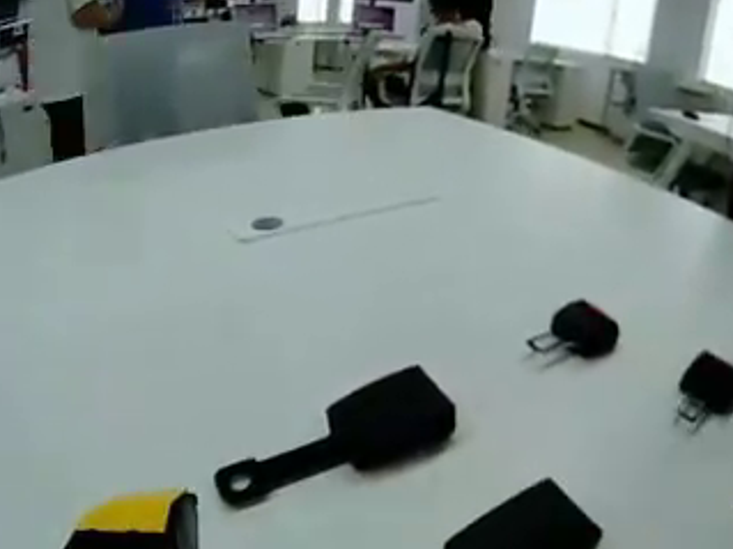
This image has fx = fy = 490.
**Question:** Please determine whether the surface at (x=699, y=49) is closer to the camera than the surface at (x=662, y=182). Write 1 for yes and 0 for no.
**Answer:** 0

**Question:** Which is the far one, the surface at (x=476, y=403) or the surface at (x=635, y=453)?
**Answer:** surface at (x=476, y=403)

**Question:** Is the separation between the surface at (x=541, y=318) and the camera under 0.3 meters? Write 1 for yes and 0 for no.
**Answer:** 0

